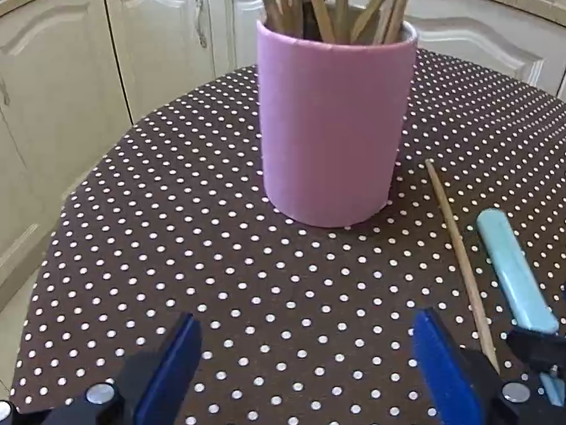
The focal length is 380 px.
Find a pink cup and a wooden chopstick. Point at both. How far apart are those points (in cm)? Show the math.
Pink cup: at (331, 103), depth ≈ 15.3 cm
Wooden chopstick: at (485, 337), depth ≈ 16.0 cm
Offset across the image ≈ 12.8 cm
Depth offset = 16.0 − 15.3 = 0.7 cm
Straight-line distance = √(offset across the image² + depth offset²) = √(12.8² + 0.7²) = 12.8 cm
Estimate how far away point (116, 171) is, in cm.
24.2
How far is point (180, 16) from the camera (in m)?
0.811
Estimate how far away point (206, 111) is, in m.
0.294
